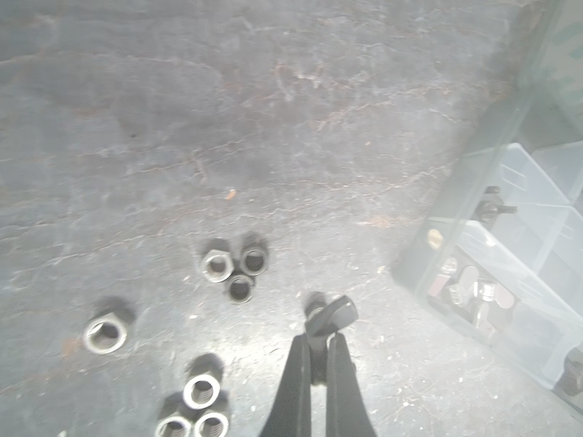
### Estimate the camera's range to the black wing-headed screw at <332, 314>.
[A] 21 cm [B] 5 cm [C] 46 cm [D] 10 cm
D

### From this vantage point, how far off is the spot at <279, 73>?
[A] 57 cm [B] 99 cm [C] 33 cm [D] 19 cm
D

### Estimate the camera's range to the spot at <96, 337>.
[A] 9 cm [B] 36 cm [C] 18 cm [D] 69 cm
C

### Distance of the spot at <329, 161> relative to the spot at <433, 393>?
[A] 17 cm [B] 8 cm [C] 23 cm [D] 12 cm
C

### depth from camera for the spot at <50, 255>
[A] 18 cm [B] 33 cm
A

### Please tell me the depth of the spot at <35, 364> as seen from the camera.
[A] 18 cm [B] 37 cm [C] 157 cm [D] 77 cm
A

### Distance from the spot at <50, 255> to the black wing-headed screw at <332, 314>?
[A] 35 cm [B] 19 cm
B

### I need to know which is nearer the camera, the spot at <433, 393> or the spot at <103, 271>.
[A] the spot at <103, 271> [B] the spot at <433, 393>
A

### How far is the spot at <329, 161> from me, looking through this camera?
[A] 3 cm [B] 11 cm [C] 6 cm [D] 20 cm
D

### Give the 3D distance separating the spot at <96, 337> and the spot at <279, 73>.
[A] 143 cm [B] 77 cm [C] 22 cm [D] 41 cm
C

